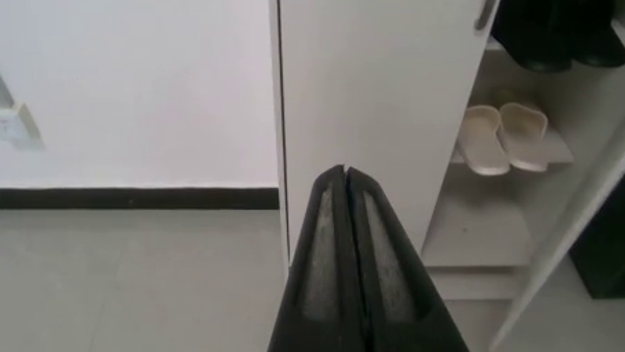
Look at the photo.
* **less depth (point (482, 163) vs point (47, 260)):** Point (482, 163).
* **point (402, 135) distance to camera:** 645 millimetres.
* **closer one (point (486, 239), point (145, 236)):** Point (486, 239).
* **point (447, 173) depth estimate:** 1036 millimetres.
